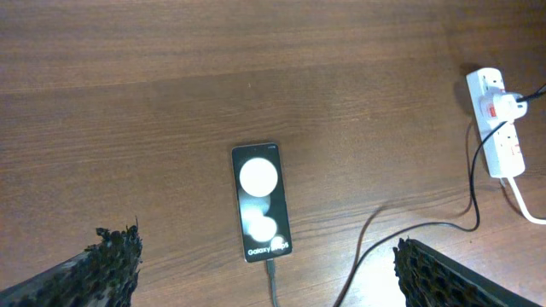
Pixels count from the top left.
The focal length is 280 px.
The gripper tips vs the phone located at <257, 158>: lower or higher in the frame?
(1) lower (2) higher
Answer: 1
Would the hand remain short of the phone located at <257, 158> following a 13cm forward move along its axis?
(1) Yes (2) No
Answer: 1
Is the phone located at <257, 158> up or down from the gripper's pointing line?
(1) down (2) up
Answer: 1
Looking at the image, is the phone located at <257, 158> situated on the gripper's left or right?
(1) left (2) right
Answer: 1
